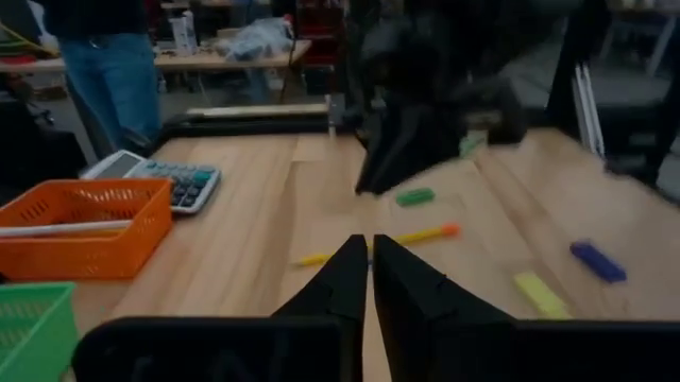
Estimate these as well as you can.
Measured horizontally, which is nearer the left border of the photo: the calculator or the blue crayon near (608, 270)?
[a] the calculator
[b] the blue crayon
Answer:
[a] the calculator
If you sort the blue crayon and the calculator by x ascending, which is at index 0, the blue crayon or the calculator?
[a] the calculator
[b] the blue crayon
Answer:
[a] the calculator
